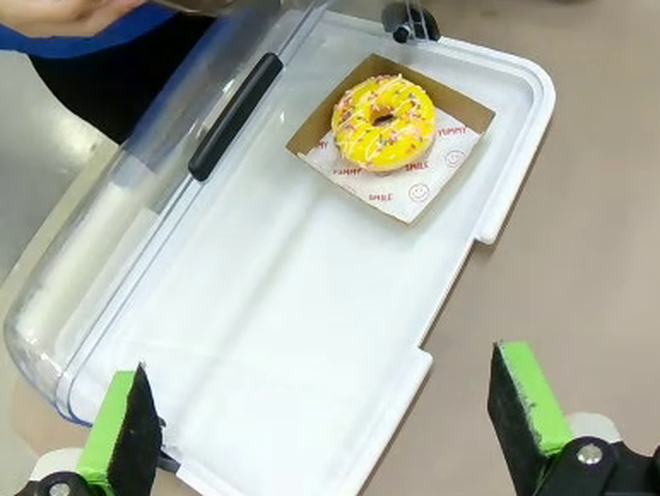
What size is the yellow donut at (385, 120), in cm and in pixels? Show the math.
Actual size ≈ 9.0 cm
Edges: (332, 123), (433, 123)
Size in pixels = 433 − 332 = 101 px
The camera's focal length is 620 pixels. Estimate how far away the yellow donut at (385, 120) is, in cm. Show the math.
Distance = focal length × actual size / size in pixels = 620 × 9.0 / 101 = 55.2 cm
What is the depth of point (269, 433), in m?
0.46
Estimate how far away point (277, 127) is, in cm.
60.3
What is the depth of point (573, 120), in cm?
51.9
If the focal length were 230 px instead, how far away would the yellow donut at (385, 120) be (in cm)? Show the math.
Distance = focal length × actual size / size in pixels = 230 × 9.0 / 101 = 20.5 cm
